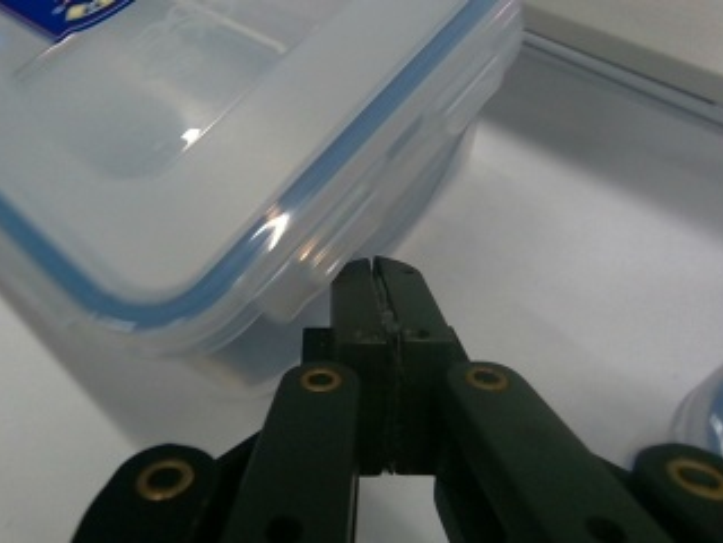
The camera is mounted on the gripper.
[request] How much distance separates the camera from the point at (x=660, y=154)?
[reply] 0.163 m
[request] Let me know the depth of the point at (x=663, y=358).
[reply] 0.135 m
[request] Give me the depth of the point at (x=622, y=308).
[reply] 0.142 m
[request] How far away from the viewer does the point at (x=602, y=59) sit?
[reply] 0.176 m
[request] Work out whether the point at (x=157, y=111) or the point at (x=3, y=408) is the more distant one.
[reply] the point at (x=157, y=111)
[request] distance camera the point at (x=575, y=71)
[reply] 0.183 m
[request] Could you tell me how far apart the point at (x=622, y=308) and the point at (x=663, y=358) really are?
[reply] 0.016 m
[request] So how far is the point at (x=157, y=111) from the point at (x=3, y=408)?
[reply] 0.119 m
